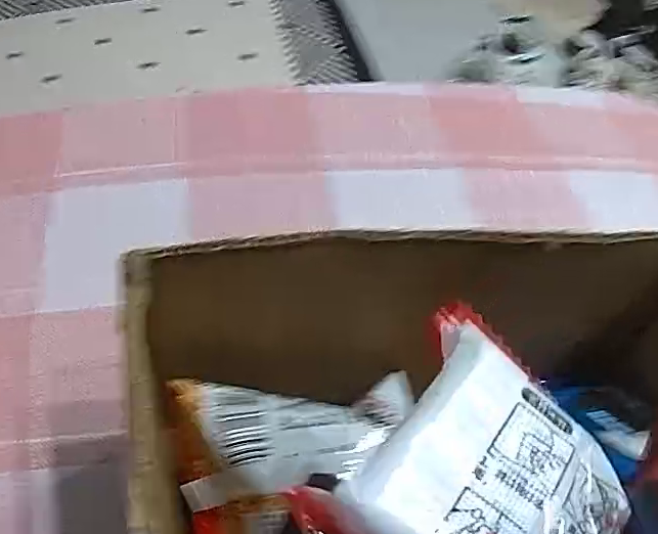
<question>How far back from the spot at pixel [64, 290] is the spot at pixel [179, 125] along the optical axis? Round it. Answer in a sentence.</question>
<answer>The offset in depth of the spot at pixel [179, 125] relative to the spot at pixel [64, 290] is 4 inches.</answer>
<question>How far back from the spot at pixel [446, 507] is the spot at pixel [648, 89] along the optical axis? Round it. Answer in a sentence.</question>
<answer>The offset in depth of the spot at pixel [648, 89] relative to the spot at pixel [446, 507] is 60 inches.</answer>
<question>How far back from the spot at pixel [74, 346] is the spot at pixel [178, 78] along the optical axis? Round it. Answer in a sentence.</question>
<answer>The offset in depth of the spot at pixel [178, 78] relative to the spot at pixel [74, 346] is 46 inches.</answer>
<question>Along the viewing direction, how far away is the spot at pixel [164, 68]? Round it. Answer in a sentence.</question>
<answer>The scene depth at the spot at pixel [164, 68] is 58 inches.</answer>
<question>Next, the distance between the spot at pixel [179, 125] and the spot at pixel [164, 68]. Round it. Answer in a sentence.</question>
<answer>The 3D distance between the spot at pixel [179, 125] and the spot at pixel [164, 68] comes to 47 inches.</answer>
